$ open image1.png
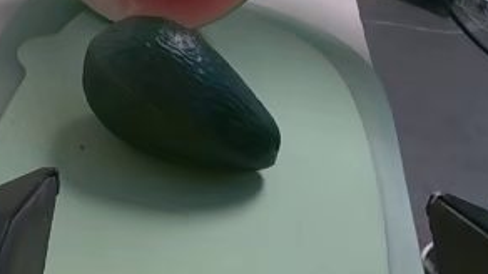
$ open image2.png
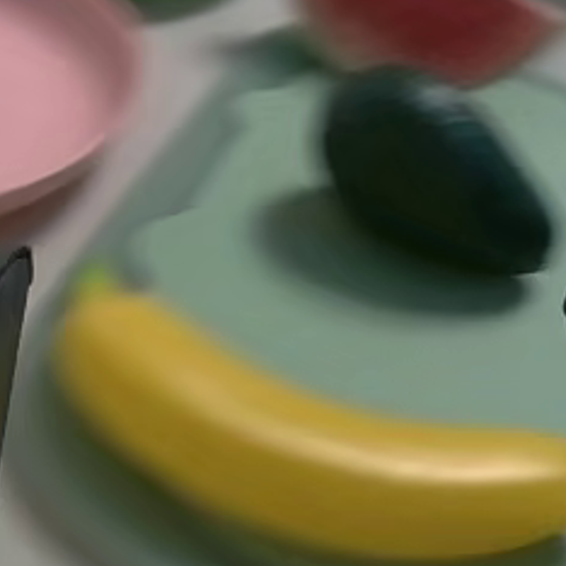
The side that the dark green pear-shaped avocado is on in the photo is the right.
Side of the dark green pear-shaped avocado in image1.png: left.
